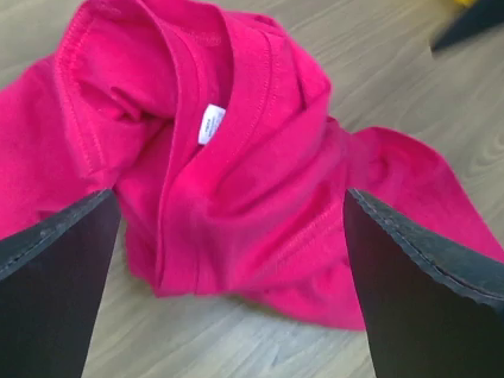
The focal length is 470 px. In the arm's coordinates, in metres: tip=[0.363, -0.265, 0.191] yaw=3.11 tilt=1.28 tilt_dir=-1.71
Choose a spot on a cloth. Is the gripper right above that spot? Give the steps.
Cloth: pixel (235, 213)
Where the gripper would land: (165, 251)
Gap right in the image ≈ 0.032 m
Gap up in the image ≈ 0.018 m
Image right, in the arm's axes = (cos(yaw), sin(yaw)) = (cos(3.11), sin(3.11)) = (-1.000, 0.032)
Image up, in the arm's axes = (-sin(yaw), cos(yaw)) = (-0.032, -1.000)
Move = gap right * image right + gap up * image up = 0.032 * (-1.000, 0.032) + 0.018 * (-0.032, -1.000) = (-0.033, -0.017) m
Target = tip + move = (0.363, -0.265) + (-0.033, -0.017) = (0.330, -0.282) m
Length of the move = sqrt((-0.033)^2 + (-0.017)^2) = 0.037 m
Lined up (within 0.02 m)? 0.037 >= 0.02, so no
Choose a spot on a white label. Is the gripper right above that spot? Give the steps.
White label: pixel (214, 114)
Where the gripper would land: (165, 251)
Gap right in the image ≈ 0.022 m
Gap up in the image ≈ 0.080 m
Image right, in the arm's axes = (cos(yaw), sin(yaw)) = (cos(3.11), sin(3.11)) = (-1.000, 0.032)
Image up, in the arm's axes = (-sin(yaw), cos(yaw)) = (-0.032, -1.000)
Move = gap right * image right + gap up * image up = 0.022 * (-1.000, 0.032) + 0.080 * (-0.032, -1.000) = (-0.025, -0.079) m
Target = tip + move = (0.363, -0.265) + (-0.025, -0.079) = (0.338, -0.344) m
Length of the move = sqrt((-0.025)^2 + (-0.079)^2) = 0.083 m
Lined up (within 0.02 m)? 0.083 >= 0.02, so no
